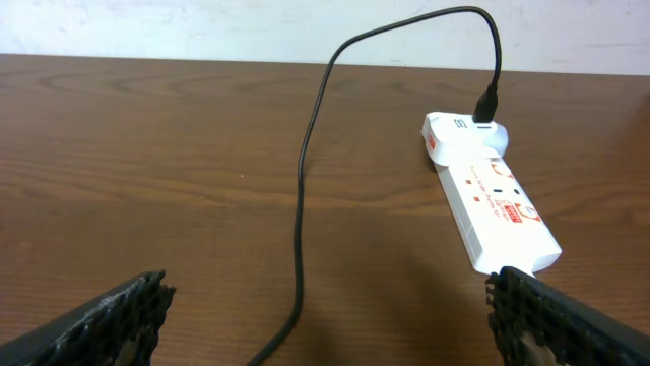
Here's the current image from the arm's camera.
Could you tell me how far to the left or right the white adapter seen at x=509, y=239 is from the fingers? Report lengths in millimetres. Right by 138 millimetres
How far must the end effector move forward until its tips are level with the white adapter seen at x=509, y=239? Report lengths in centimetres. 13.2 centimetres
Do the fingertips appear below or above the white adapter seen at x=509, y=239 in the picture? Below
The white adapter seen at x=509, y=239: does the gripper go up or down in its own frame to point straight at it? Down
